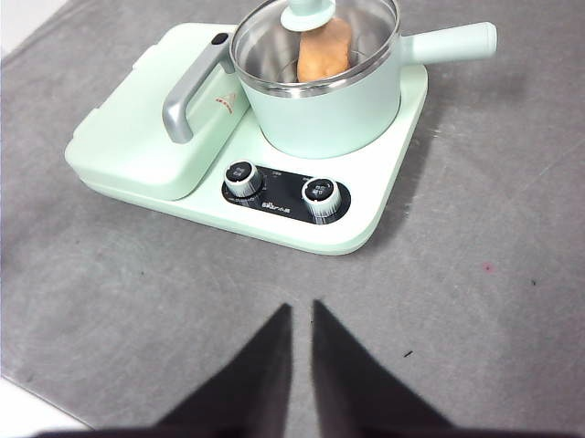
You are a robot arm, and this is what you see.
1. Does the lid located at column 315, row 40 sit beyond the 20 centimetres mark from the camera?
yes
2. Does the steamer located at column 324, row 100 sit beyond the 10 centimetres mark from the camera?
yes
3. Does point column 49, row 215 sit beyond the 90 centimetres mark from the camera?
no
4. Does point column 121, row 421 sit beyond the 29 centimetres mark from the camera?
yes
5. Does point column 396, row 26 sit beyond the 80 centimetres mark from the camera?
no
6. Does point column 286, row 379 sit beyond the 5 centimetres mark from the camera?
yes
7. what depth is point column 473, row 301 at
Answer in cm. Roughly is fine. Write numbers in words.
thirty-six centimetres
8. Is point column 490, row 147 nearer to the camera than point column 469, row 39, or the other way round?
point column 469, row 39
